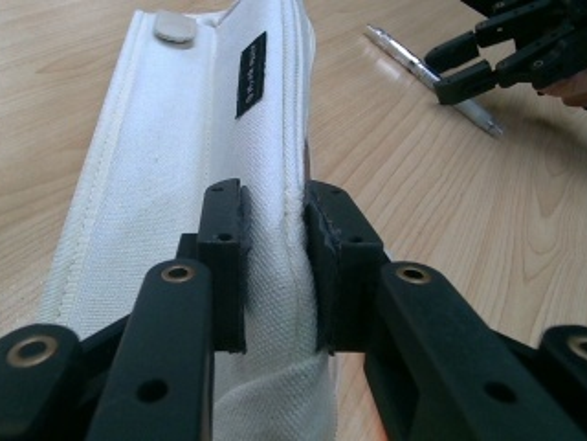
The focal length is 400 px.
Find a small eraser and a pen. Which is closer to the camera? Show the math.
Small eraser: at (175, 26), depth ≈ 25.5 cm
Pen: at (378, 35), depth ≈ 35.2 cm
Depths: 25.5 < 35.2
Closer to the camera: small eraser
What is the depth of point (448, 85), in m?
0.310
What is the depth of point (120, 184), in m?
0.191
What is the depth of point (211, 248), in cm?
8.2
